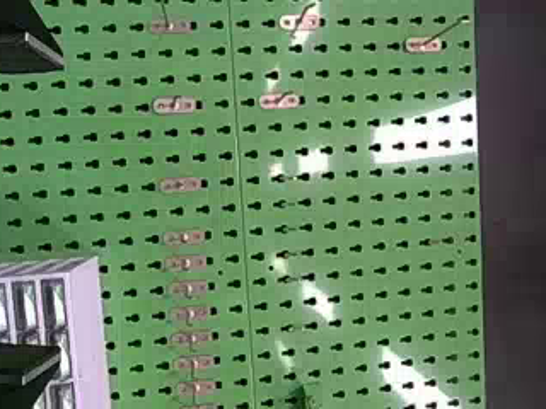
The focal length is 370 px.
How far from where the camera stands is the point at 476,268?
81.0 centimetres

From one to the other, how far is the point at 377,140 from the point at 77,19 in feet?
2.02

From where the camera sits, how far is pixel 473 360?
0.82 m

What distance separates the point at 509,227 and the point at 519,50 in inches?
31.40

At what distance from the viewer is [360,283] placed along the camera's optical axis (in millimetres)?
766

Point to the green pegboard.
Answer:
(125, 154)

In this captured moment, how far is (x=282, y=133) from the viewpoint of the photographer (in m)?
0.72

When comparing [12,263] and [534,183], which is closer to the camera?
[12,263]

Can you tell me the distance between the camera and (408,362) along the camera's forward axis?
80.9 centimetres

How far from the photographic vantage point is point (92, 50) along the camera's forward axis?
2.142ft

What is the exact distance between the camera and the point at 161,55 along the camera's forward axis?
2.241ft

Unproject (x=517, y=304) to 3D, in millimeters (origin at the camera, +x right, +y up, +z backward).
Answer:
(1130, -464, -1804)

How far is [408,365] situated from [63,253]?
736mm

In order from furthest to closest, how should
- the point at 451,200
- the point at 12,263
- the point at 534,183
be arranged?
the point at 534,183 > the point at 451,200 > the point at 12,263

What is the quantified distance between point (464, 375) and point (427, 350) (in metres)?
0.10

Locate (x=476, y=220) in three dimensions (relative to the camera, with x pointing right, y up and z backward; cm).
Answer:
(42.2, -3.4, -80.6)

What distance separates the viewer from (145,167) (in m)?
0.68

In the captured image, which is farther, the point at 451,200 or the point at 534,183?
the point at 534,183
